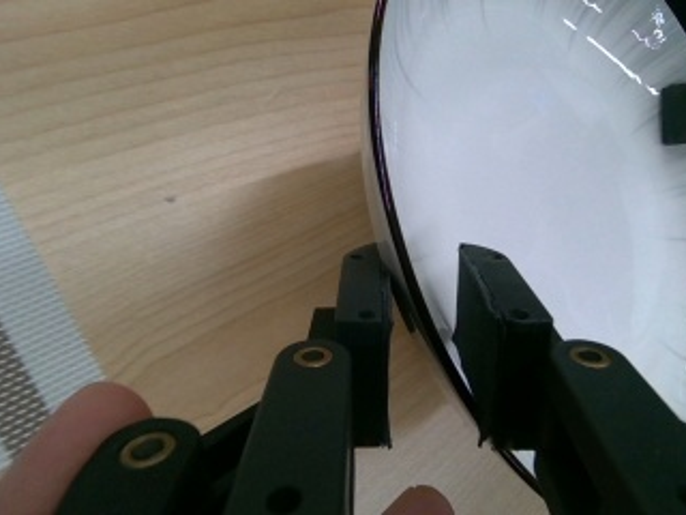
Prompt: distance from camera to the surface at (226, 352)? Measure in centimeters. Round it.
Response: It's 15 cm away.

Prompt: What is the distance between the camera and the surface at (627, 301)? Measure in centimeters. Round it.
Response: Close to 17 cm.

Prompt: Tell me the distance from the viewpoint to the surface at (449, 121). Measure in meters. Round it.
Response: Depth: 0.15 m.

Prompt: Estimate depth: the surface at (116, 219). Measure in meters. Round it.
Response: It's about 0.15 m away.

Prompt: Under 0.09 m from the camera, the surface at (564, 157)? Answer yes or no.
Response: No

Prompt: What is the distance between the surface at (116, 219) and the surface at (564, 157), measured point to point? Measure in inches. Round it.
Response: Approximately 6 in.

